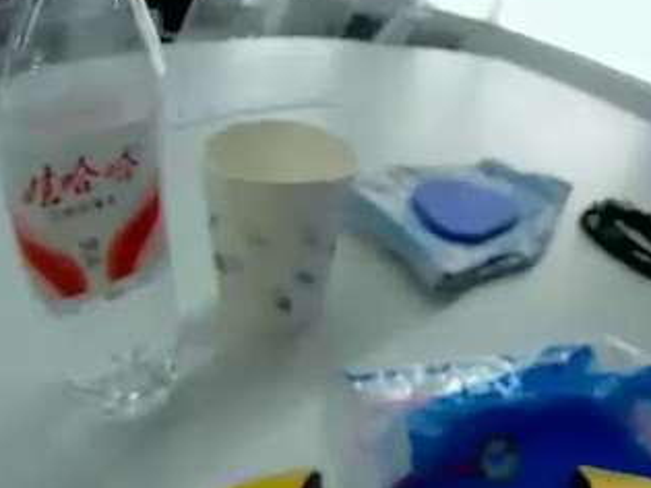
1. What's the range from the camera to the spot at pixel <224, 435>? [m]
0.154 meters
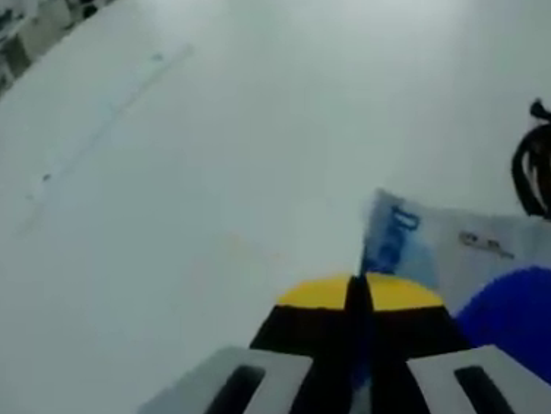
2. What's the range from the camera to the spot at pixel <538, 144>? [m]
0.145 meters
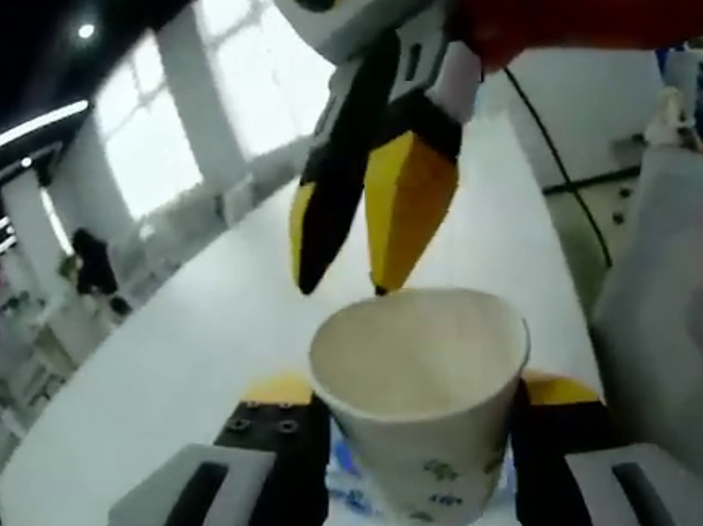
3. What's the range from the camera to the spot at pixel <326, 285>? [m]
0.613 meters
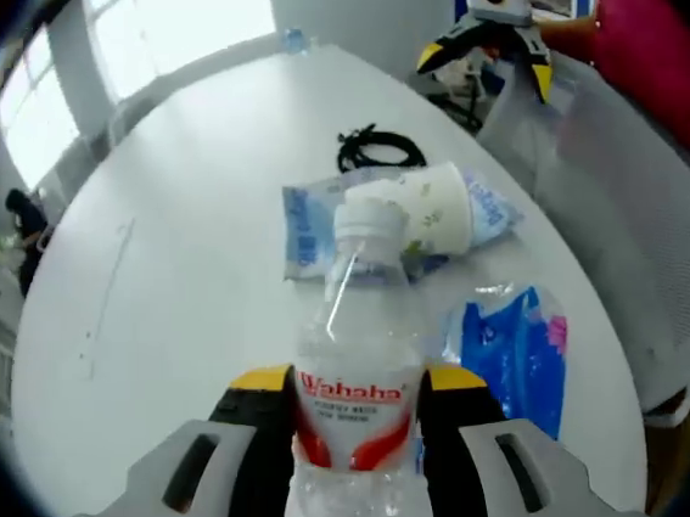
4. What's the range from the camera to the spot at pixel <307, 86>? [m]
0.580 meters
